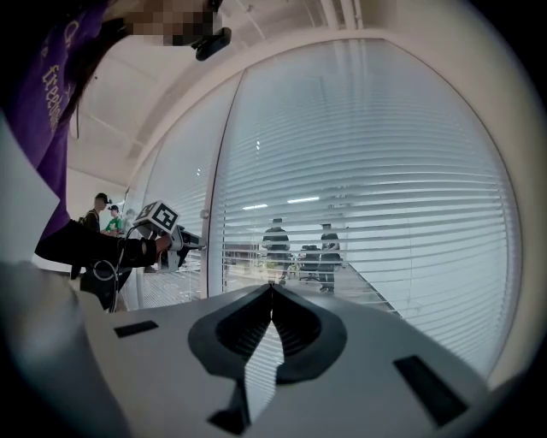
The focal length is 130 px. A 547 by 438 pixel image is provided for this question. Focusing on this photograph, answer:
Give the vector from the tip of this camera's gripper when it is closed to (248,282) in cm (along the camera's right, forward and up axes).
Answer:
(-6.2, 21.5, -11.8)

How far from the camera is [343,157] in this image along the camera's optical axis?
0.27 metres

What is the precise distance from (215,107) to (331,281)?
3.451 ft

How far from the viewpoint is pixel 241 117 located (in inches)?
18.56

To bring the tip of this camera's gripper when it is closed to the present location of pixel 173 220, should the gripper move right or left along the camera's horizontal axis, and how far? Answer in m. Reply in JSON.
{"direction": "left", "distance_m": 0.225}

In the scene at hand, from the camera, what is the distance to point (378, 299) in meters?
0.20

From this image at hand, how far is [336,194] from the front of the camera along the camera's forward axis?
0.885ft

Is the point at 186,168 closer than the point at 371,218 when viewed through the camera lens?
No

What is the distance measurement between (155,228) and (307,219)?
343mm

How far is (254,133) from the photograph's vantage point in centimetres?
41.4

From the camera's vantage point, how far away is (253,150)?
0.40m

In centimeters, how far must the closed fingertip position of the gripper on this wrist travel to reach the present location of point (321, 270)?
19.4

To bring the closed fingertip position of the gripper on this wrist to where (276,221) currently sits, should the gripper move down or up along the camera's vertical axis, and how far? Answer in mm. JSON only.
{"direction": "up", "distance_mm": 45}

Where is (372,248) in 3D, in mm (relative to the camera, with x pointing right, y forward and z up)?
(199, 222, -60)

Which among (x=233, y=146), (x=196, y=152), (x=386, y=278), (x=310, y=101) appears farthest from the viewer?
(x=196, y=152)

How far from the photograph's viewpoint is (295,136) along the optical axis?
34.0cm

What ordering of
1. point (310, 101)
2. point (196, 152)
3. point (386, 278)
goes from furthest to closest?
1. point (196, 152)
2. point (310, 101)
3. point (386, 278)

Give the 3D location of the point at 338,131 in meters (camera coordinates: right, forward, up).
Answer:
(0.173, 0.289, 0.237)

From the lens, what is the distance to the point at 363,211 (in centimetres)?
24.0

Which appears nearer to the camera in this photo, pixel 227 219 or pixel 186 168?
pixel 227 219

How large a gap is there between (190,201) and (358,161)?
0.62 meters

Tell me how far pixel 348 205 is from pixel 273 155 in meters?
0.25

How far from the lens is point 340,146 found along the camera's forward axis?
0.921 ft

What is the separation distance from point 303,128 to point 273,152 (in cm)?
11.8

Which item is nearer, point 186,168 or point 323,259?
point 323,259

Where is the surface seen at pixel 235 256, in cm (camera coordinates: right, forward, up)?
(-11.1, 35.3, -10.7)

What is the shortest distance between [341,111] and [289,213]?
0.35 metres
